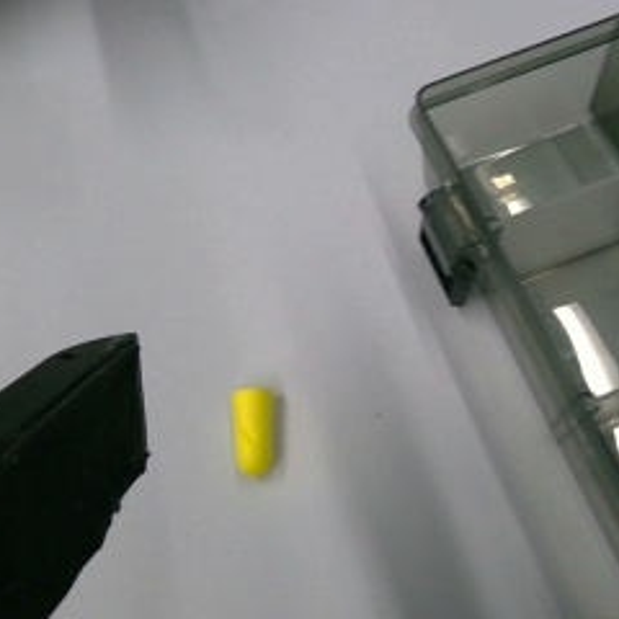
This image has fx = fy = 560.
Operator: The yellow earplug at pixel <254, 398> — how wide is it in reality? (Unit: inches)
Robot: 0.5 in.
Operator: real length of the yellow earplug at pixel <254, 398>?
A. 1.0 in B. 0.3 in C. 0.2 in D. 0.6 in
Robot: A. 1.0 in
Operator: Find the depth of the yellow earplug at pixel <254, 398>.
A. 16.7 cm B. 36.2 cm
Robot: A. 16.7 cm
